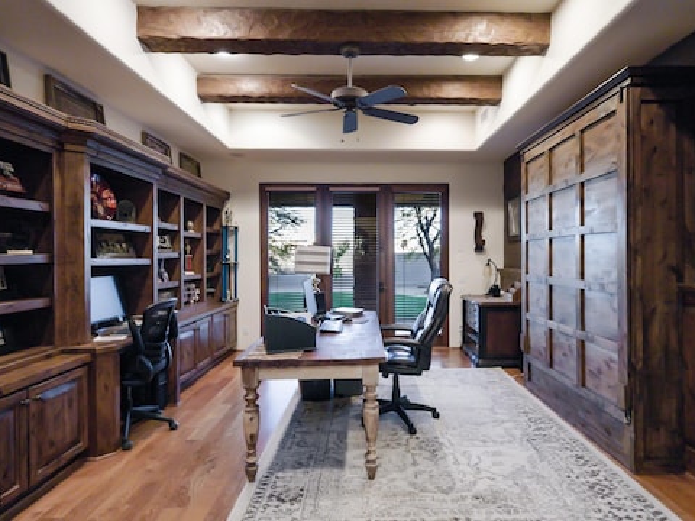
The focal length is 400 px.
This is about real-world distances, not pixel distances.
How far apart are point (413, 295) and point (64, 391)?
4.21 meters

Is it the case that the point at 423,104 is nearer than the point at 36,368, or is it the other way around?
the point at 36,368

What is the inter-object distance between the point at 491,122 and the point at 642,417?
3.26 m

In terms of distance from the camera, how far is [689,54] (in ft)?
7.63

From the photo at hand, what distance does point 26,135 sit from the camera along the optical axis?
8.01 feet

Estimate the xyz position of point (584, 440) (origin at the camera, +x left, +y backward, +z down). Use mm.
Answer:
(-1676, -2677, 1272)

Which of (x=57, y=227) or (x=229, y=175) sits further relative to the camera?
(x=229, y=175)

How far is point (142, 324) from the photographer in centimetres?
307

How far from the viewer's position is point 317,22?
2901 millimetres

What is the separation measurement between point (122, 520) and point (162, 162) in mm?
2742

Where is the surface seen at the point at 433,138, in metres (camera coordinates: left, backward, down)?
(-1.11, -4.95, -1.55)

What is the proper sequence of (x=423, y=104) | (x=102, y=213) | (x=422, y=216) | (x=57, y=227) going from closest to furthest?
(x=57, y=227) < (x=102, y=213) < (x=423, y=104) < (x=422, y=216)

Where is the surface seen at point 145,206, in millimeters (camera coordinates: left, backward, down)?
(1792, -3696, -487)

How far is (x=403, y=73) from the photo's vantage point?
4068mm

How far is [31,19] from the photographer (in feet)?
7.76

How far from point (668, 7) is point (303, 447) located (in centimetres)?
345

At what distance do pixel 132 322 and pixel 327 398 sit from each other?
1717 mm

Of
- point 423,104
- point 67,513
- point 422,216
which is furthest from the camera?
point 422,216

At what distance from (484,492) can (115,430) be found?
2.41m

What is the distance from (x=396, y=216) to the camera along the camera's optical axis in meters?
5.72

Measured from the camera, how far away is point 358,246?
576 cm

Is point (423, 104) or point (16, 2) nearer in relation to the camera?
point (16, 2)

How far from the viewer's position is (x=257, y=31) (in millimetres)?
2911
